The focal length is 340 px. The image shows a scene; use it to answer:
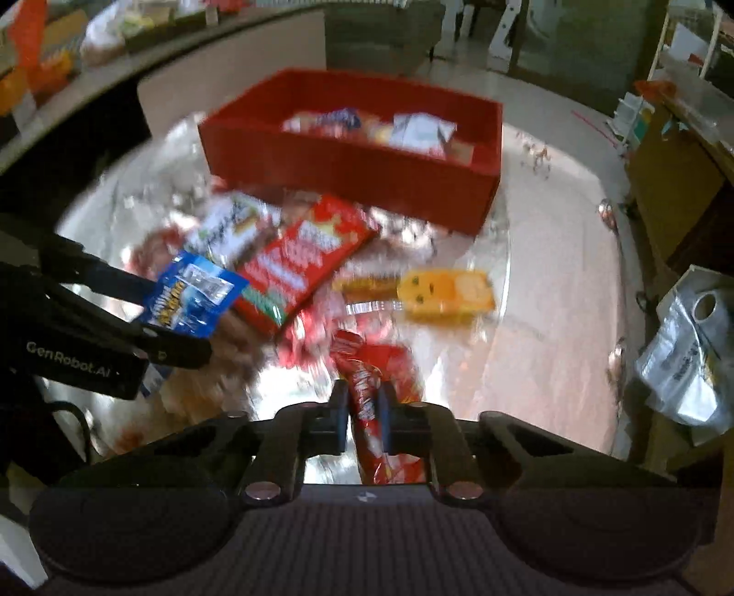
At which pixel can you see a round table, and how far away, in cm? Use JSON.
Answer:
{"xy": [551, 257], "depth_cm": 28.0}

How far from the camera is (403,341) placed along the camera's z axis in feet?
0.763

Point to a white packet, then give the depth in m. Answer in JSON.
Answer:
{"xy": [420, 131], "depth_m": 0.282}

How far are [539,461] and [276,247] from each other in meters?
0.243

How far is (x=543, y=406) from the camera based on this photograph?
0.682ft

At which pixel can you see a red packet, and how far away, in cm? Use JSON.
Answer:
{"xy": [367, 404], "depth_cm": 13.2}

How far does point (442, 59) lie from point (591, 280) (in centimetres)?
185.3

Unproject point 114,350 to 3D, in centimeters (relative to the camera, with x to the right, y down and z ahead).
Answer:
(-8.8, 1.4, 9.6)

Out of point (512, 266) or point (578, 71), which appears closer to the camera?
point (512, 266)

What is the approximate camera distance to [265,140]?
26.9cm

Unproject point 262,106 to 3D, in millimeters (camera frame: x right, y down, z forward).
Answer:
(-127, -250, 352)

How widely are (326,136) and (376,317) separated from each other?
0.151 meters

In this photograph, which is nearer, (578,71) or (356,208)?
(356,208)

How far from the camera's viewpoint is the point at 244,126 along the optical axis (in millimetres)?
262

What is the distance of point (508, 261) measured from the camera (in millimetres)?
274

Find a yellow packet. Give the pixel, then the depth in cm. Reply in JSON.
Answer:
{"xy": [443, 291], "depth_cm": 23.3}

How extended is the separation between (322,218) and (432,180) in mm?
96

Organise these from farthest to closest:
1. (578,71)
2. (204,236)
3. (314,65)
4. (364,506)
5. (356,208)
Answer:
1. (578,71)
2. (314,65)
3. (356,208)
4. (204,236)
5. (364,506)

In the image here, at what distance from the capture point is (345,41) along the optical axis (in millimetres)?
773

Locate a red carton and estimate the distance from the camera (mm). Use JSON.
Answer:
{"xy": [305, 257], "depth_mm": 257}

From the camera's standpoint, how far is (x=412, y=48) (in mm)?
884

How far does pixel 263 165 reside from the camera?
294mm

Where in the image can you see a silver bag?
(688, 362)
